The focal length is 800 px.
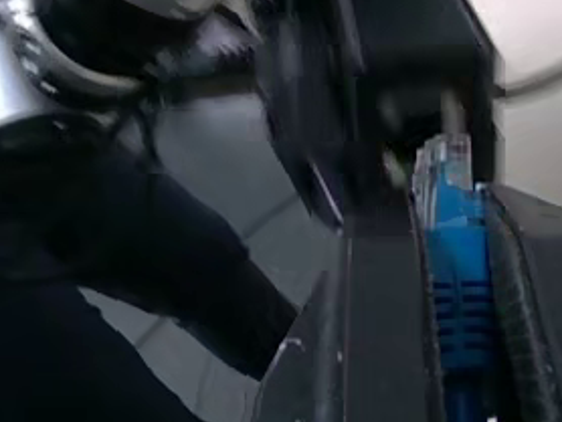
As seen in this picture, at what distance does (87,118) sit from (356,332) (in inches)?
11.81

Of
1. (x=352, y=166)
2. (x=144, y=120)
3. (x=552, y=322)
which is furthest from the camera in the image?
(x=144, y=120)

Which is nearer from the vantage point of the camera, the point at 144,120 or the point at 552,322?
the point at 552,322

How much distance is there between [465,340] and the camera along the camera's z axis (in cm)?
7.6

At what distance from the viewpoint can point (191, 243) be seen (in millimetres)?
927

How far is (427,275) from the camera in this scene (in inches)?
2.88

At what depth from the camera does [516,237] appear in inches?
3.04

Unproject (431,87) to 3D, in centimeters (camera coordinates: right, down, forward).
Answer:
(2.7, -2.2, 13.8)

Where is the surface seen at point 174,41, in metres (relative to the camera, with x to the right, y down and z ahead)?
(-0.041, -0.067, 0.314)

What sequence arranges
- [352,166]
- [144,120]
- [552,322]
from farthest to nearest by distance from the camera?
[144,120] → [352,166] → [552,322]

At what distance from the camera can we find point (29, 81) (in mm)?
339

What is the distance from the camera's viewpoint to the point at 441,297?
0.080m

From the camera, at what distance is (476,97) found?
14.0 cm

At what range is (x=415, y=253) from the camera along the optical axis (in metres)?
0.075

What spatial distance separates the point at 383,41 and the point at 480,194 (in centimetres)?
5.6

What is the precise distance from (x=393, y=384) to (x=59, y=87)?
0.978 feet

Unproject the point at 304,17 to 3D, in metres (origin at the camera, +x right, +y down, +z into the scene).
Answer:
(0.005, -0.042, 0.169)

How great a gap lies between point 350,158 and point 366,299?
7.6 centimetres

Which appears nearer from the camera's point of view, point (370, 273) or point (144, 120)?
point (370, 273)

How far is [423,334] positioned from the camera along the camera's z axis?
0.218ft
